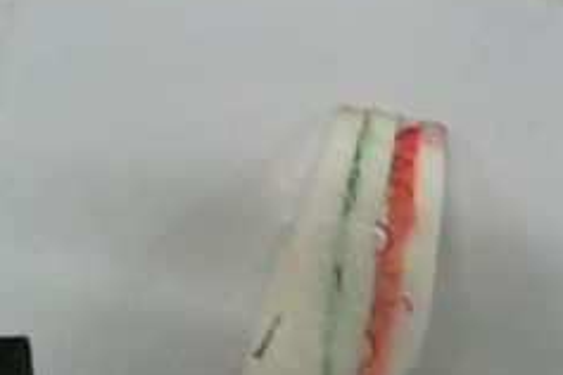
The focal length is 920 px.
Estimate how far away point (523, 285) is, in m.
0.41
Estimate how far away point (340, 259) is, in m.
0.37
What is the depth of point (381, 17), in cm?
39.1
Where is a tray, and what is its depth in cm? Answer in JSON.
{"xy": [141, 46], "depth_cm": 38.2}
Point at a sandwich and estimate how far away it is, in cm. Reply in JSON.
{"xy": [348, 295], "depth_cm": 36.6}
